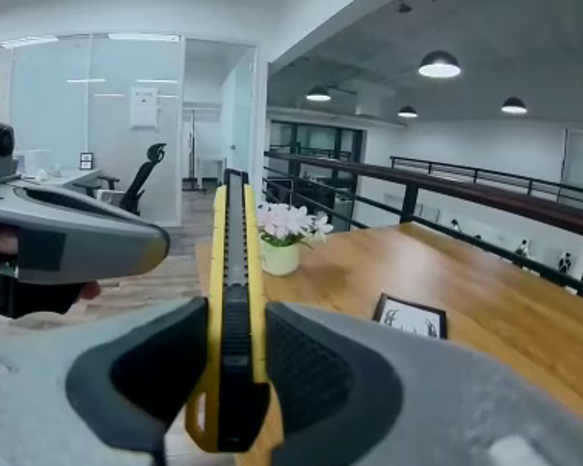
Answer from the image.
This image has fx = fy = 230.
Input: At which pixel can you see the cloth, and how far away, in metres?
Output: No cloth visible.
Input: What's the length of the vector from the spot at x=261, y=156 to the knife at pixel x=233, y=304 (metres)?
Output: 2.87 metres.
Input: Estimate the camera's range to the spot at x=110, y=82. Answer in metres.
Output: 1.71 metres.
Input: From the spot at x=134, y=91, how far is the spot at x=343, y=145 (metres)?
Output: 6.24 metres.
